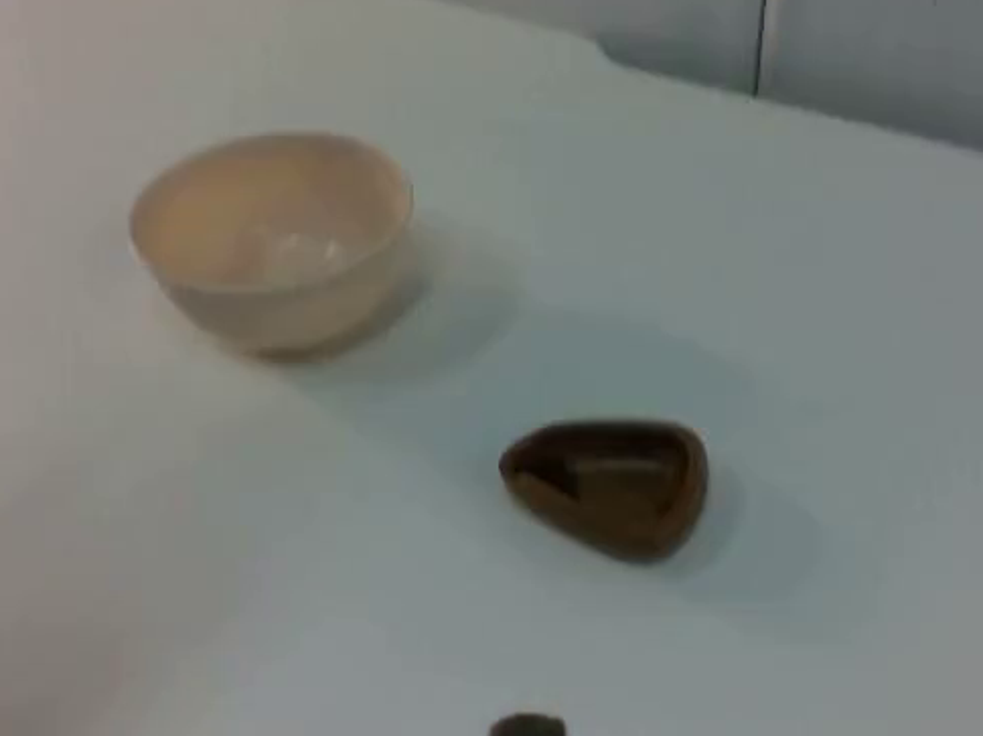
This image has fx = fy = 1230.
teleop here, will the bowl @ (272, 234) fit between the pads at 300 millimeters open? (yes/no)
yes
